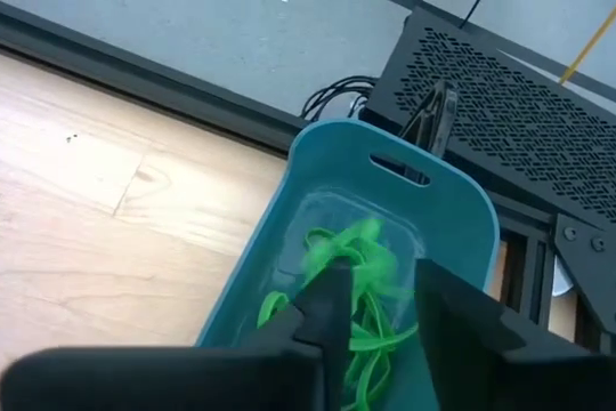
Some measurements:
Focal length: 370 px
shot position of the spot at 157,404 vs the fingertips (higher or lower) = Lower
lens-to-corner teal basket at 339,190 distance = 21.5cm
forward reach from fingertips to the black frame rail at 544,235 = 11.0cm
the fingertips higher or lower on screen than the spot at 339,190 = Lower
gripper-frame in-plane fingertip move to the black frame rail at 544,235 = Right 10.7cm, down 4.0cm
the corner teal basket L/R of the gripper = Left
